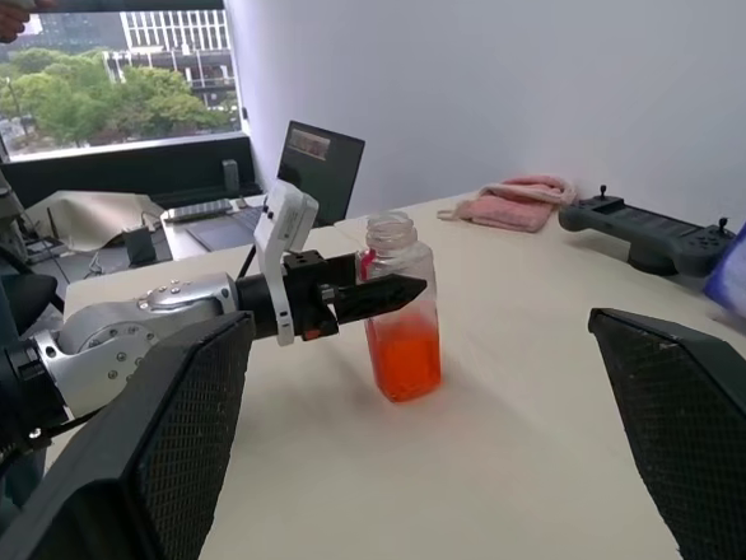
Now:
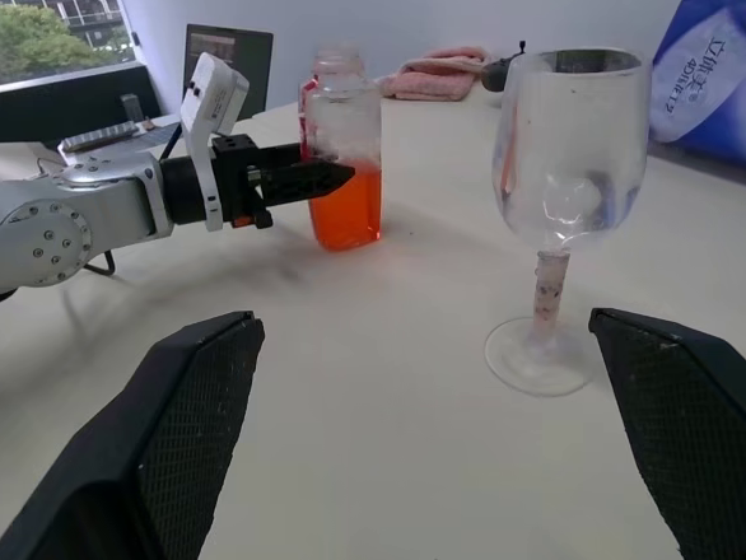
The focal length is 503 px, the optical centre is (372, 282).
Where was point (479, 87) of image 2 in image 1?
[555, 220]
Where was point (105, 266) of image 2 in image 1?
hidden
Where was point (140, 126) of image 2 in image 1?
[234, 204]
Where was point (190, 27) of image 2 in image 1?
[292, 123]
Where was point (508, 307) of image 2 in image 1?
[559, 500]
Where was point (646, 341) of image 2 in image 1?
on the gripper
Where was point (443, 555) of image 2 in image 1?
out of view
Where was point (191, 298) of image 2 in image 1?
[256, 429]
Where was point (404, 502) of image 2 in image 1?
out of view
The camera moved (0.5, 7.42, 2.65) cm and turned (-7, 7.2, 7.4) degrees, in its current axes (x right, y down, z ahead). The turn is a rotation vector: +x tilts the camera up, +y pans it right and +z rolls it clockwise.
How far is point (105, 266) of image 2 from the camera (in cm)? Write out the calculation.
Same point in image 1: hidden, so can't triangulate
Depth ≈ 44.1 cm
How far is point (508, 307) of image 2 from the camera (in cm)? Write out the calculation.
Same point in image 1: (559, 500)
Lens distortion: small
With the camera's turn undone = (559, 500) rotated by (7, -7.2, -7.4) degrees = (504, 404)
Disparity in y = 404 − 307 = 97 px
Pixels from centre = 404 − 282 = 122 px
Depth = (focal length × move down − pixels from centre × move ahead) ÷ disparity = (503 × 7.42 − 122 × 2.65) ÷ 97 = (3732.26 − 323.3) ÷ 97 = 3408.96 ÷ 97 = 35.1 cm
